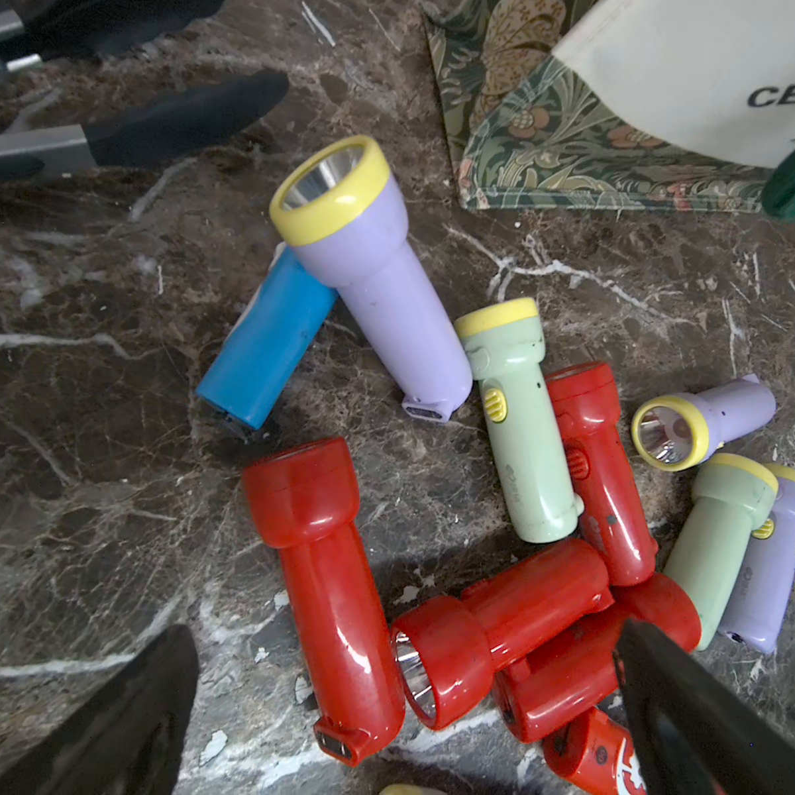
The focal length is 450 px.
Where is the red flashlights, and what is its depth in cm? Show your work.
Position in the image: (327, 570)
Edge pixels: (291, 451), (378, 750)
Size in the image = sqrt((378 - 291)^2 + (750 - 451)^2) = 311 px
Physical size: about 11.8 cm
Distance = focal length * physical size / size in the image = 450 * 11.8 / 311 = 17.1 cm
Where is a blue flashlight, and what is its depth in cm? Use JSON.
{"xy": [268, 345], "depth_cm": 18.0}
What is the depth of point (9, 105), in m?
0.183
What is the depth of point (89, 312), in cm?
18.6
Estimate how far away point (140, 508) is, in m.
0.185
